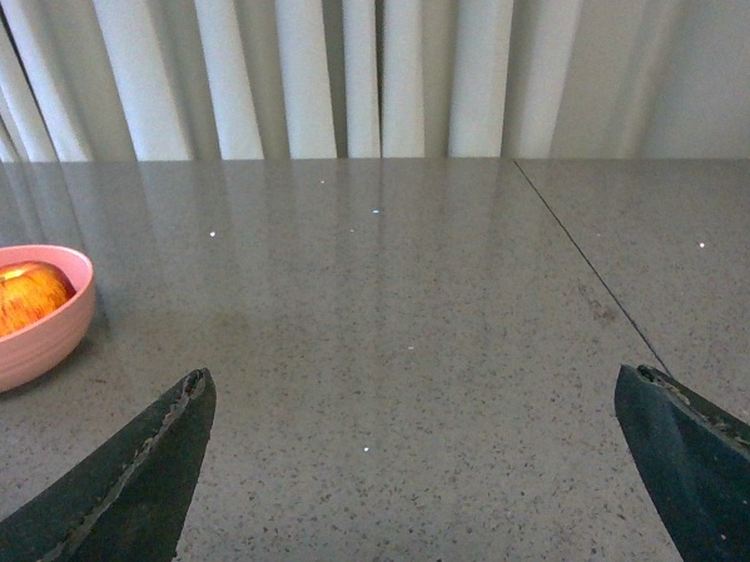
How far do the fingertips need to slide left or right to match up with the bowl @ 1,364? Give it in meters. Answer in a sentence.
The side offset from the fingertips to the bowl @ 1,364 works out to 0.215 m left.

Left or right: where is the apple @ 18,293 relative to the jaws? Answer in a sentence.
To grasp the apple @ 18,293, the jaws have to slide left.

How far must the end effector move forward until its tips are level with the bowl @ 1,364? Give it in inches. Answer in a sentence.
Measured along the approach axis, the fingertips are short of the bowl @ 1,364 by 5.6 in.

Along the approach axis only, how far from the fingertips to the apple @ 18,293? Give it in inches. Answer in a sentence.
The forward offset of the apple @ 18,293 from the gripper's fingertips along the gripper's axis is 7.4 in.

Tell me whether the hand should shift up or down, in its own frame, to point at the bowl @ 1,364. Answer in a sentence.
In the gripper's frame, pointing straight at the bowl @ 1,364 requires the gripper to move down.

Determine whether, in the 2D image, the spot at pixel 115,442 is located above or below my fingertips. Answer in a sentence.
The spot at pixel 115,442 appears below the fingertips in the 2D image.

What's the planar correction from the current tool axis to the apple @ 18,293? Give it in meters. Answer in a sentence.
To center the apple @ 18,293 on the tool axis, the gripper moves 0.227 m left and 0.102 m down.

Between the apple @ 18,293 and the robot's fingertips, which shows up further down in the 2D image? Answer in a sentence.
The robot's fingertips are further down in the 2D image.

